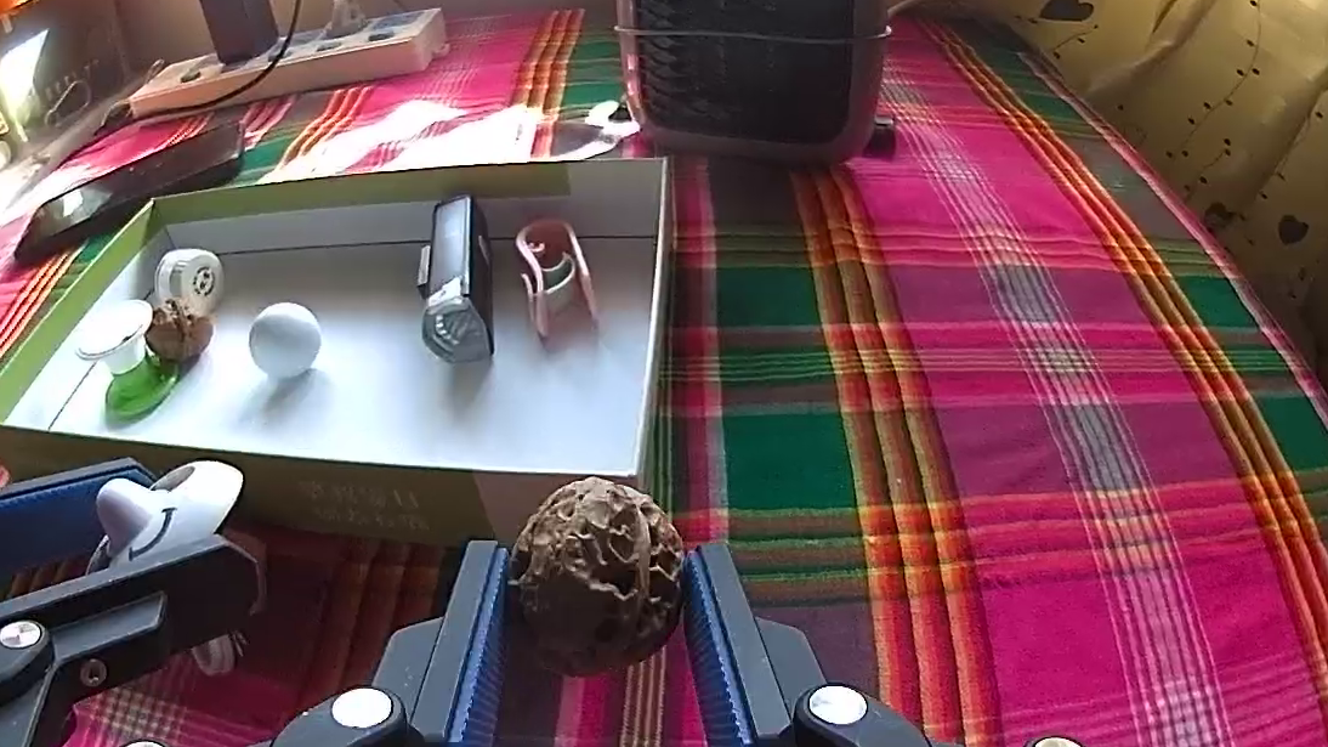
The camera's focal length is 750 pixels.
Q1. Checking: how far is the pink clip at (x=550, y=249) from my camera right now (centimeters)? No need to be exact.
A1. 27 centimeters or so.

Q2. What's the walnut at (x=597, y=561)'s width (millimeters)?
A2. Maybe 26 millimeters.

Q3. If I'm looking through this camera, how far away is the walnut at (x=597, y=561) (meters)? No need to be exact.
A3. About 0.11 meters.

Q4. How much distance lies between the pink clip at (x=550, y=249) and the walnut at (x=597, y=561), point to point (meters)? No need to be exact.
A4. I'd say 0.18 meters.

